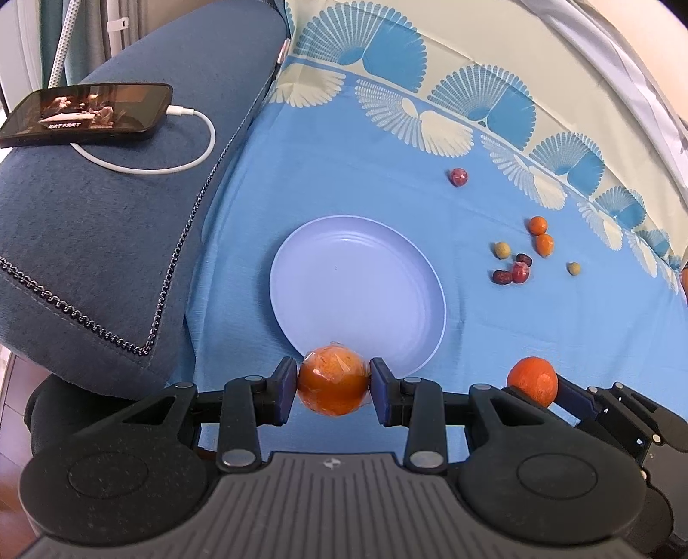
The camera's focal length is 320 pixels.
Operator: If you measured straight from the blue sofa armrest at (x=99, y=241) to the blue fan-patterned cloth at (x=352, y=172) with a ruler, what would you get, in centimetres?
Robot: 36.2
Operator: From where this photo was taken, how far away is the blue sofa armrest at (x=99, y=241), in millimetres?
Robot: 167
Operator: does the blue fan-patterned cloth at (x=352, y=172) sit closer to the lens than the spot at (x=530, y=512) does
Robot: No
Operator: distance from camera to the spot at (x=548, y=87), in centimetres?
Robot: 48.3
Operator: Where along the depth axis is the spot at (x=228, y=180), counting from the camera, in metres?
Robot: 0.360
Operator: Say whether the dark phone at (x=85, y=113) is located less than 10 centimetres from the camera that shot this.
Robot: No
